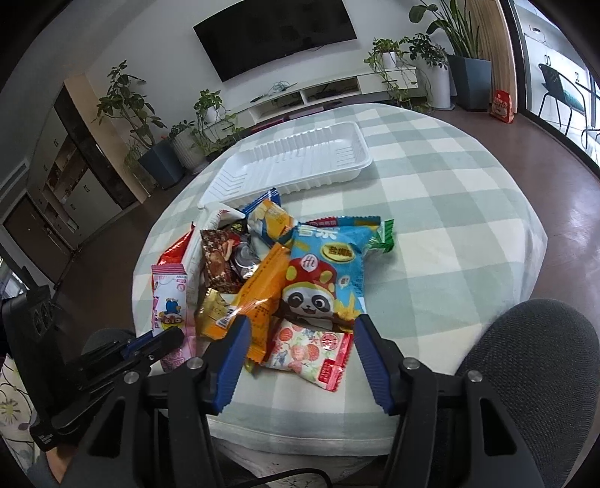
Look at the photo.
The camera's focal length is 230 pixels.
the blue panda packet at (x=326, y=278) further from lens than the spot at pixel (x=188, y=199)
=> no
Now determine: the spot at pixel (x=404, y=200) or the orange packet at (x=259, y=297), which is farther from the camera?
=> the spot at pixel (x=404, y=200)
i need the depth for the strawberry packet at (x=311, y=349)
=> 16 centimetres
